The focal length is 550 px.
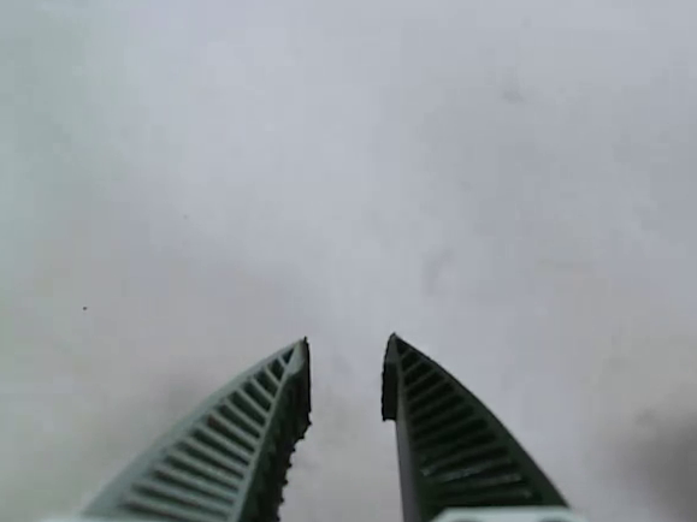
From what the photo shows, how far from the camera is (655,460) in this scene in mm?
171

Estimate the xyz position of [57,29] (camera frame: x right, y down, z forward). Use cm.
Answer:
(-9.0, -7.1, 16.5)

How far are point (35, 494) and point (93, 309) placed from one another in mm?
56

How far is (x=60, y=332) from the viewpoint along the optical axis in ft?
0.526

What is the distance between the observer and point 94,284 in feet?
0.531

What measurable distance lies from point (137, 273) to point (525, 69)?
136 mm

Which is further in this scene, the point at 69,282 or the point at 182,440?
the point at 69,282

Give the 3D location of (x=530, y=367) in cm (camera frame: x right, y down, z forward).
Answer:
(5.5, 3.2, 17.0)

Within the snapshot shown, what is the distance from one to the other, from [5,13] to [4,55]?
13 millimetres

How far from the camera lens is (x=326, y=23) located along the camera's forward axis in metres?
0.172

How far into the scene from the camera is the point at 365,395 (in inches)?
6.51

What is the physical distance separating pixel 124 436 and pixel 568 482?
13.2 cm

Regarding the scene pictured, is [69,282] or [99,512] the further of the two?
[69,282]

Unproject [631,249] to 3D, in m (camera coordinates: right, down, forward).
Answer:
(0.088, -0.004, 0.175)

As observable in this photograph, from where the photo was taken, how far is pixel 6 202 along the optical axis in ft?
0.529

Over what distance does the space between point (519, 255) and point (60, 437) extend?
0.148 m

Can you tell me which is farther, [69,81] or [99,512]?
[69,81]

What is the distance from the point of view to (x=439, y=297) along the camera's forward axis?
169 millimetres

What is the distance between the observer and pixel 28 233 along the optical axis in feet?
0.529

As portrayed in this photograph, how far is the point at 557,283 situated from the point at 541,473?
0.305 feet

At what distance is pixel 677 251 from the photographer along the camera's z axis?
17.6 cm
